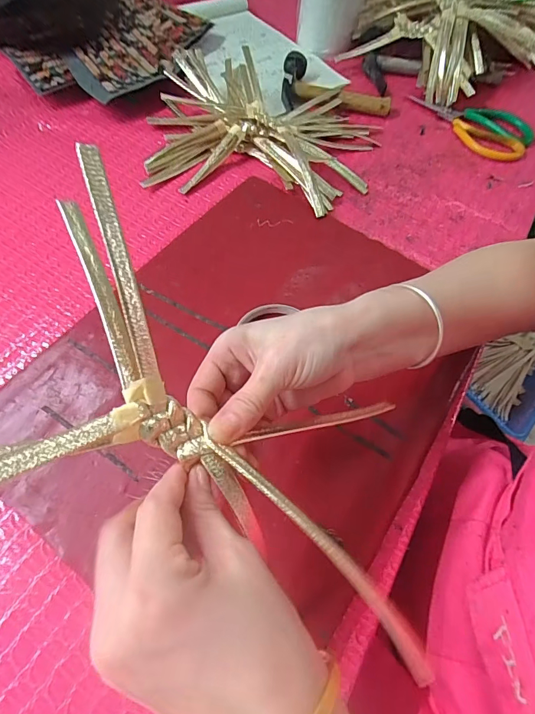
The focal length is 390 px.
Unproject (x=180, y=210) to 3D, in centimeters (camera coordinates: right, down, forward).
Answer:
(-10.1, -17.1, 45.8)

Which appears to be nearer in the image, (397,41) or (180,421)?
(180,421)

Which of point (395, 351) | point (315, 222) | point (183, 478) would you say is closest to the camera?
point (183, 478)

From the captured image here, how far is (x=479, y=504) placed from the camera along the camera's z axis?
34.4cm

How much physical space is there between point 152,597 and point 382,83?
0.70m

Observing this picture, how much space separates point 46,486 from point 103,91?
0.49 metres

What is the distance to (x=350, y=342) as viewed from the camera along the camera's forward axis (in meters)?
0.22

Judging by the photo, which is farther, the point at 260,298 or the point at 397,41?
the point at 397,41

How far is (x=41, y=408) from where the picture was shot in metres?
0.31

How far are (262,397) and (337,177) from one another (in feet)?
1.25

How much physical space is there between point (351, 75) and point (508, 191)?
0.985 ft

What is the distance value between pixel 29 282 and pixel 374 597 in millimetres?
403

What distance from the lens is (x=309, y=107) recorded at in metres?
0.52

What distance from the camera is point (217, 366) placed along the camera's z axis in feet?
0.72

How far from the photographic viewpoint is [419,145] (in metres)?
0.54

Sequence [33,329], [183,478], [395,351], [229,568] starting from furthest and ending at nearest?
1. [33,329]
2. [395,351]
3. [183,478]
4. [229,568]

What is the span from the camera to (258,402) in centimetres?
20.2

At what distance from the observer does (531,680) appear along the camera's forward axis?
0.700 ft

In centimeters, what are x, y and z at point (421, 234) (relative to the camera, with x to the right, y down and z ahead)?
(18.0, -14.2, 46.0)

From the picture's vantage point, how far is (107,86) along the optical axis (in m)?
0.51

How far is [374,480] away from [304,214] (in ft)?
0.96

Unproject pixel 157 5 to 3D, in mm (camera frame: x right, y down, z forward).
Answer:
(-169, -539, 605)

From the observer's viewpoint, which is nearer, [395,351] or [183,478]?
[183,478]
